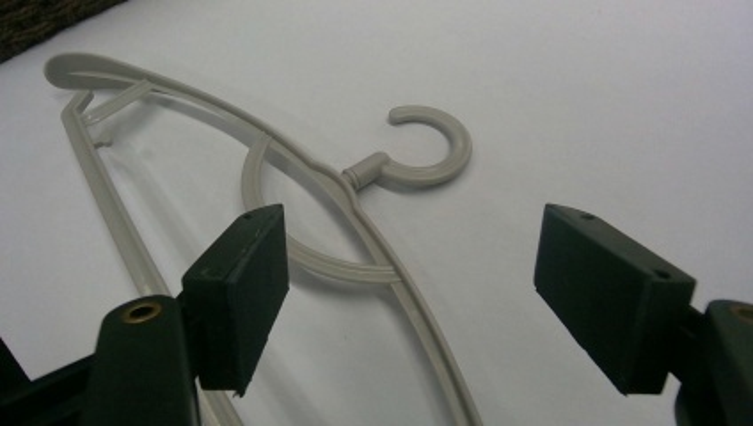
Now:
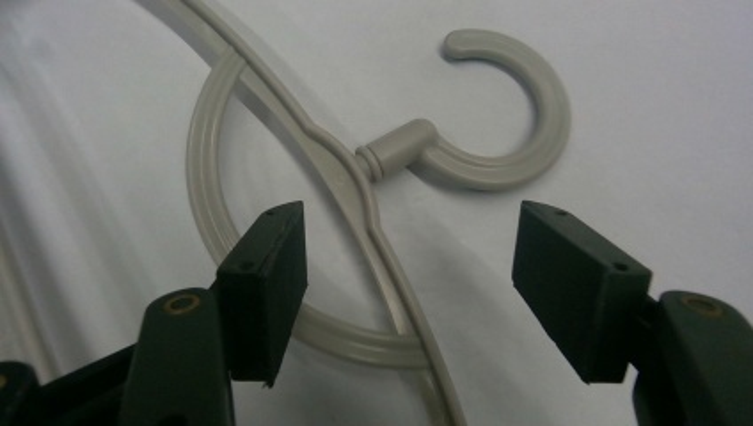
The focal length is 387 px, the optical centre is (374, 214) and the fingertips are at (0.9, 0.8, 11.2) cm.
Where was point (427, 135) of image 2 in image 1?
[383, 159]
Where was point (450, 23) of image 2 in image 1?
[390, 105]
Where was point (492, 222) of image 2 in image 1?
[436, 205]
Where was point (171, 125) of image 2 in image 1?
[227, 180]
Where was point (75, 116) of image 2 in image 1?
[167, 185]
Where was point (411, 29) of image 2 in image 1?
[368, 112]
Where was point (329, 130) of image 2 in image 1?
[324, 163]
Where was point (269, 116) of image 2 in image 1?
[287, 165]
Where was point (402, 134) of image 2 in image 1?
[368, 160]
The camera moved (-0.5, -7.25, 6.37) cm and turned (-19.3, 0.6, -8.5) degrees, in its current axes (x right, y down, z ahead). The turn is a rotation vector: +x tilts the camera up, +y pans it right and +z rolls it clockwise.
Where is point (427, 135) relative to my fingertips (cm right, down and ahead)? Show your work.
Match in image 1: (383, 159)
Lens distortion: small
Corrected for the turn = (383, 159) rotated by (19.3, -0.6, 8.5) degrees = (399, 16)
Disparity in y = 16 - 135 = -119 px
Pixels from centre = 16 - 214 = -198 px
Depth = (focal length * move down - pixels from centre * move ahead) / disparity = (387 * (-7.25) - (-198) * 6.37) / (-119) = (-2805.75 - (-1261.26)) / (-119) = -1544.49 / (-119) = 13.0 cm
Right of the camera = (x - centre x) * depth / focal length = (427 - 374) * 13.0 / 387 = 1.8 cm
Down from the camera = (y - centre y) * depth / focal length = (135 - 214) * 13.0 / 387 = -2.7 cm
Offset = (right, down, depth) - fingertips = (1.8, -2.7, 13.0) - (0.9, 0.8, 11.2) = (0.9, -3.5, 1.8) cm
Is that point where the fingertips would close? no
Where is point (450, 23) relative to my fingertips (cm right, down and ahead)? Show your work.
Match in image 1: (390, 105)
Lens distortion: small
Corrected for the turn = (390, 105) rotated by (19.3, -0.6, 8.5) degrees = (418, -52)
Disparity in y = -52 - 23 = -75 px
Pixels from centre = -52 - 214 = -266 px
Depth = (focal length * move down - pixels from centre * move ahead) / disparity = (387 * (-7.25) - (-266) * 6.37) / (-75) = (-2805.75 - (-1694.42)) / (-75) = -1111.33 / (-75) = 14.8 cm
Right of the camera = (x - centre x) * depth / focal length = (450 - 374) * 14.8 / 387 = 2.9 cm
Down from the camera = (y - centre y) * depth / focal length = (23 - 214) * 14.8 / 387 = -7.3 cm
Offset = (right, down, depth) - fingertips = (2.9, -7.3, 14.8) - (0.9, 0.8, 11.2) = (2.0, -8.1, 3.6) cm
Is that point where the fingertips would close? no
